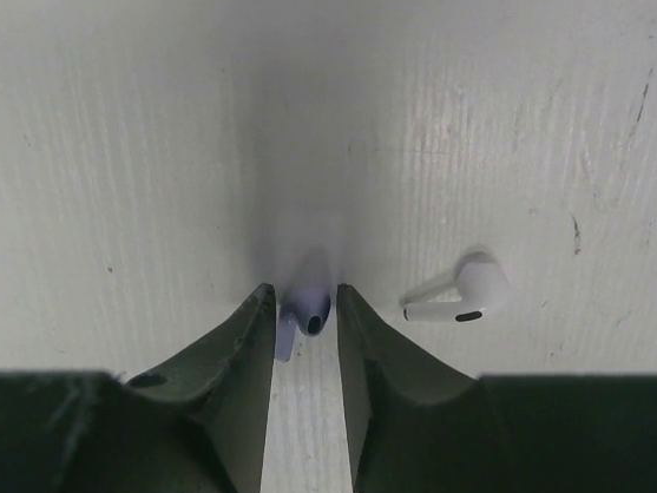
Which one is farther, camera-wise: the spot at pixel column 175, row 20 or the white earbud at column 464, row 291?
the white earbud at column 464, row 291
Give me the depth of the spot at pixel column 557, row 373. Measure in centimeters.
17.1 cm
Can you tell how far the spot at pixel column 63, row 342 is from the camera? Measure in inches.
6.4 in
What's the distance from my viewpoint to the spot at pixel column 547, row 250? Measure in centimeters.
14.8 cm
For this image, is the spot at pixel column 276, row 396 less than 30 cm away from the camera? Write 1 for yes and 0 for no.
1
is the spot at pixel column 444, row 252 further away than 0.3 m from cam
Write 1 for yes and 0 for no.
0
